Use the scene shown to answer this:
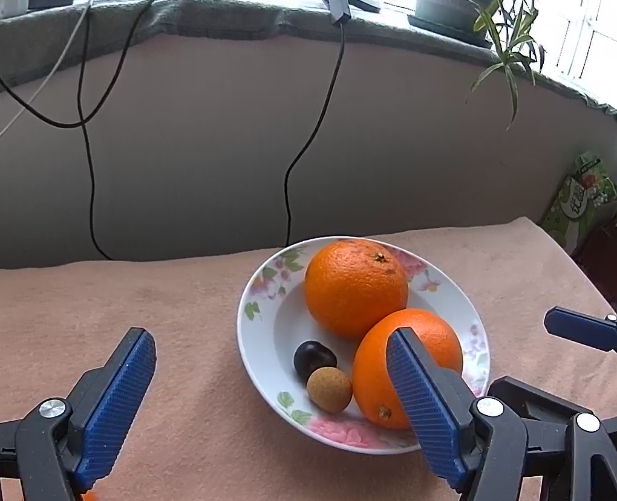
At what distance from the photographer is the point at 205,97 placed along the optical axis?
34.5cm

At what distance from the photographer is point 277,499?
0.173 meters

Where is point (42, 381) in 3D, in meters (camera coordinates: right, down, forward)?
(-0.169, 0.088, 0.184)

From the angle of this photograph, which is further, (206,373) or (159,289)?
(159,289)

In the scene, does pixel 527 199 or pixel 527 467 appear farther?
pixel 527 199

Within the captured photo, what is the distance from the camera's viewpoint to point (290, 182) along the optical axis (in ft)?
1.478

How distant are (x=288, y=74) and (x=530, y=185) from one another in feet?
1.896

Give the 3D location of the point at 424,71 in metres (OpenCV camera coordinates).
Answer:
(0.152, -0.225, 0.418)

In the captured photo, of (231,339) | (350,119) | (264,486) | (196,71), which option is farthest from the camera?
(350,119)

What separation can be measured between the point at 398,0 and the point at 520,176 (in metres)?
0.813

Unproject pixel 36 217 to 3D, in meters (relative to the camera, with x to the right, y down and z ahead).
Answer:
(-0.316, -0.036, 0.349)

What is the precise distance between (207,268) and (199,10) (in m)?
0.243

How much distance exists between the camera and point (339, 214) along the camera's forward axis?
517mm

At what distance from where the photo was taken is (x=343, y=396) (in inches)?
7.87

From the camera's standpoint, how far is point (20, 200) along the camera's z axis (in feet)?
1.080

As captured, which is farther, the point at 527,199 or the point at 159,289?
the point at 527,199

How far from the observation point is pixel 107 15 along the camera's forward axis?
25.7cm

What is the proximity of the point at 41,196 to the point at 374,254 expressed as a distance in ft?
1.181

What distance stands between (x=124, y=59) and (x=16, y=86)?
0.391 ft

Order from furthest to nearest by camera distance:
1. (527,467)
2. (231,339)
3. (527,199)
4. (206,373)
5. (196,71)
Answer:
(527,199)
(196,71)
(231,339)
(206,373)
(527,467)

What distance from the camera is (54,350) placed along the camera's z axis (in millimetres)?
204

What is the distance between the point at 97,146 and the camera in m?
0.329

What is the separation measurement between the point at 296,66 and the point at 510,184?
19.70 inches
